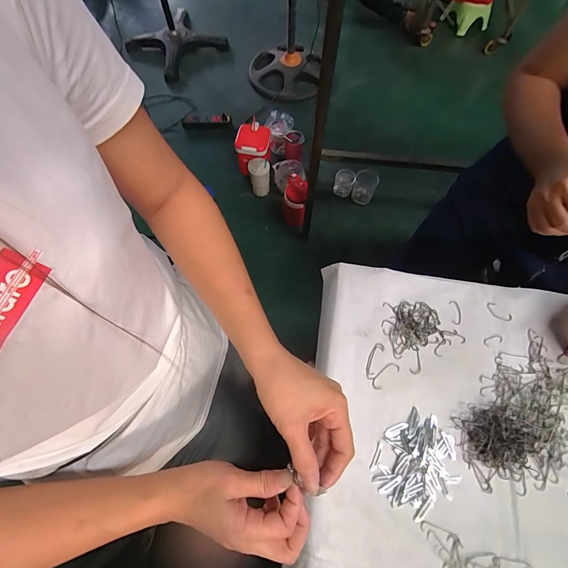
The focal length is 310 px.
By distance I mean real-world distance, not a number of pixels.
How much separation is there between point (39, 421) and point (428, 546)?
0.435 meters

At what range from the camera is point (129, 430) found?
316mm

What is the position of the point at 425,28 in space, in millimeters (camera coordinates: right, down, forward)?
(896, -1621, 1986)

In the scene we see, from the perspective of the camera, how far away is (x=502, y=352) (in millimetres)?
460

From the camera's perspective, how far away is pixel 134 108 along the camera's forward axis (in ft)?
0.734

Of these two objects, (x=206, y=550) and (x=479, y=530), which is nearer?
(x=479, y=530)

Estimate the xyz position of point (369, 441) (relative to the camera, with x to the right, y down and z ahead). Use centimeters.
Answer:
(11.3, 20.8, 41.1)

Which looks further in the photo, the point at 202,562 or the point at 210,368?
the point at 202,562

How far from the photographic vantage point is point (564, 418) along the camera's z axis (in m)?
0.427

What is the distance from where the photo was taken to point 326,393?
0.858 feet

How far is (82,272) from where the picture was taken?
0.617ft

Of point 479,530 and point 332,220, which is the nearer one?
point 479,530

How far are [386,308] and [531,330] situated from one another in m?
0.215

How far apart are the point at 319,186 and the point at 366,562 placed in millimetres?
1437

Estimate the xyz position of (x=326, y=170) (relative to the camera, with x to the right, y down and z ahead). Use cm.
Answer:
(20.7, -56.0, 153.3)

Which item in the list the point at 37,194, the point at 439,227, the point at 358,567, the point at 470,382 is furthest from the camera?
the point at 439,227

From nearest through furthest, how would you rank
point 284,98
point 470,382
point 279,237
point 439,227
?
point 470,382 < point 439,227 < point 279,237 < point 284,98

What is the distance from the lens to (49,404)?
189mm

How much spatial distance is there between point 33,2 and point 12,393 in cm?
20.3

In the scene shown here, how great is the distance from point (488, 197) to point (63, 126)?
761 millimetres

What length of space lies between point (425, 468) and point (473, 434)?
0.261 ft

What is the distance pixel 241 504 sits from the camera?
260 millimetres

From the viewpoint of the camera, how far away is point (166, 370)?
0.337m
